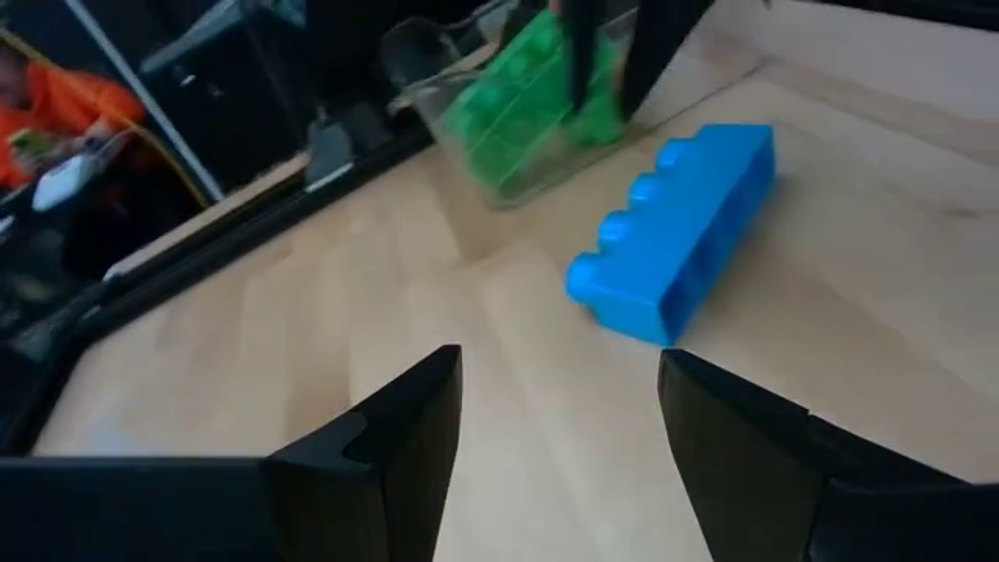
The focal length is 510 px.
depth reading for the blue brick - 232 mm.
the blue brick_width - 61 mm.
